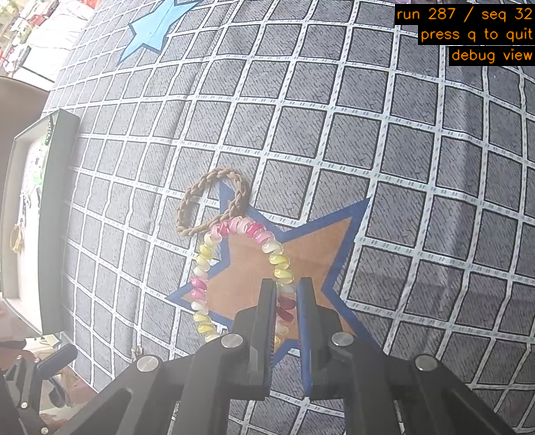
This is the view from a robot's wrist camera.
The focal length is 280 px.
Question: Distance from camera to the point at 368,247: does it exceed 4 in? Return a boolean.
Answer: true

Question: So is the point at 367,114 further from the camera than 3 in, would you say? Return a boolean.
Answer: true

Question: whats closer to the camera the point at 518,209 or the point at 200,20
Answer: It looks like the point at 518,209 is nearer.

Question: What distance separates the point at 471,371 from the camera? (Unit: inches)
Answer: 5.1 in or so.

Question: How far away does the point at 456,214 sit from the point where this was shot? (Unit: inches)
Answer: The point at 456,214 sits about 5.8 in away.

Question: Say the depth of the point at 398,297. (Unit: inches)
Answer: About 6.2 in from the camera.

